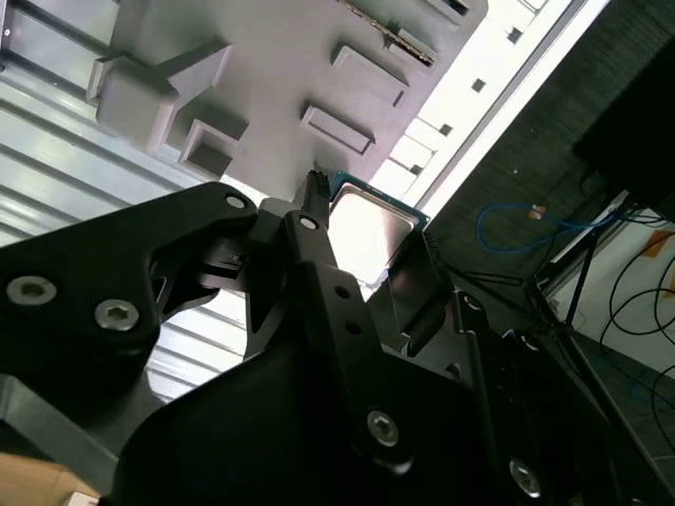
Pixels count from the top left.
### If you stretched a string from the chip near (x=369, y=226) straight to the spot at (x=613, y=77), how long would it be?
Looks like 127.6 cm.

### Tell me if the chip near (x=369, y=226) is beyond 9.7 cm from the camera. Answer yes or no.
yes

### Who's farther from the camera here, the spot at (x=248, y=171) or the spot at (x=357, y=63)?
The spot at (x=248, y=171) is more distant.

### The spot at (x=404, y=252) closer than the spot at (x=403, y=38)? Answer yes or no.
yes

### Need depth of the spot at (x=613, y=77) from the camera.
109.5 cm or so.

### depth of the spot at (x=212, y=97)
The depth is 31.4 cm.

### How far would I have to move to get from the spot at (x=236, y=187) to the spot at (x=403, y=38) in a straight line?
It's about 17.9 cm.

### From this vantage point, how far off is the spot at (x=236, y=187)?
Somewhere near 36.1 cm.

